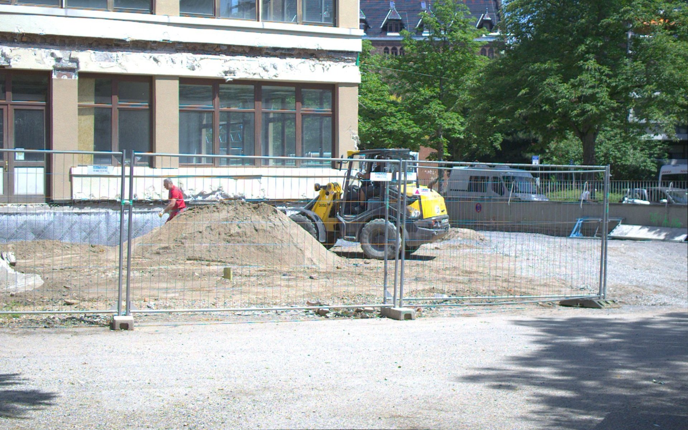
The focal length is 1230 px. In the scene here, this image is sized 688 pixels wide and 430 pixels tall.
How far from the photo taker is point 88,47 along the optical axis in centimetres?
3322

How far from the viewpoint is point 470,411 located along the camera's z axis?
898 centimetres

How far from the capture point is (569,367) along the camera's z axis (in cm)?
1128

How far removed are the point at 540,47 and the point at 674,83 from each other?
271 inches

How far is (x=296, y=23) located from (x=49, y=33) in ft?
24.4

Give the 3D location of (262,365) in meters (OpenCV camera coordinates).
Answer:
(-0.74, 1.43, 11.48)

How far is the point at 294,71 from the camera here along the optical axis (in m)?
36.1

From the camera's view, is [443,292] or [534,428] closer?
[534,428]

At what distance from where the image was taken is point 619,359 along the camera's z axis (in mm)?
11915

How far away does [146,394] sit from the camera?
9.57 metres

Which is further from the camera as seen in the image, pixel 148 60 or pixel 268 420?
pixel 148 60

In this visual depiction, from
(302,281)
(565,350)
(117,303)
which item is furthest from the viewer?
(302,281)

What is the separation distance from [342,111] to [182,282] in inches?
696

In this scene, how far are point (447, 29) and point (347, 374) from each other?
150ft

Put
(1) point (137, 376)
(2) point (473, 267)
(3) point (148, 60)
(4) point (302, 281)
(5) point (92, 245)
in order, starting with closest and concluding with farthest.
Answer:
(1) point (137, 376) → (4) point (302, 281) → (2) point (473, 267) → (5) point (92, 245) → (3) point (148, 60)

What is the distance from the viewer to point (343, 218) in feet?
92.3

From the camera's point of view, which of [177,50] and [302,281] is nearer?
[302,281]

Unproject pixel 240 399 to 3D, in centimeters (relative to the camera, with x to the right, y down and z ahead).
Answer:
(-78, 144, 942)

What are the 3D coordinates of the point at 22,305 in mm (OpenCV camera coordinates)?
(-4170, 1234, 16019)

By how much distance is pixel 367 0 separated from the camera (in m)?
37.3

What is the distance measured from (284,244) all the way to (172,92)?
432 inches

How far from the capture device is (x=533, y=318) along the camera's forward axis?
52.3 feet

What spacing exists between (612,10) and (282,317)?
1383 inches
